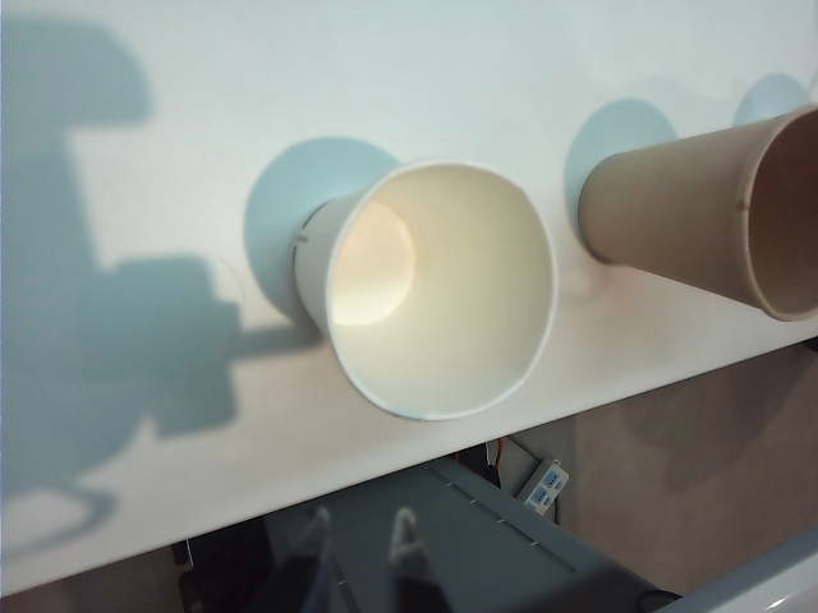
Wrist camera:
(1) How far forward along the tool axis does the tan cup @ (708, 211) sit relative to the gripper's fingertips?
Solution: ~132 millimeters
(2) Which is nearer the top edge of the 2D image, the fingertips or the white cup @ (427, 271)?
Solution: the white cup @ (427, 271)
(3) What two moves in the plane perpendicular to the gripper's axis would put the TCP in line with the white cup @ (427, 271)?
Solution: right: 11 millimeters, then down: 25 millimeters
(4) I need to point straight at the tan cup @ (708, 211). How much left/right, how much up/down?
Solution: right: 109 millimeters, then up: 10 millimeters
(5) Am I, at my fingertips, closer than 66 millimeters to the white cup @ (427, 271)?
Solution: no
